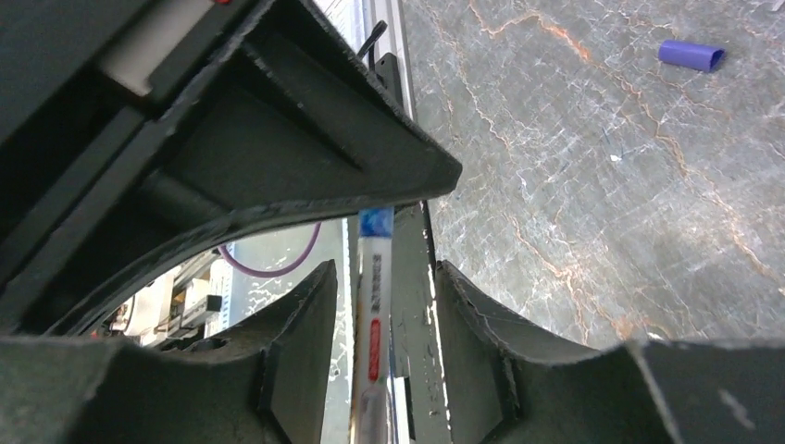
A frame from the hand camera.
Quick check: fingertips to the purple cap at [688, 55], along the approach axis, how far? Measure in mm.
137mm ahead.

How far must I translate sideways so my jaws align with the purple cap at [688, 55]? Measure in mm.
Maybe 172mm to the right.

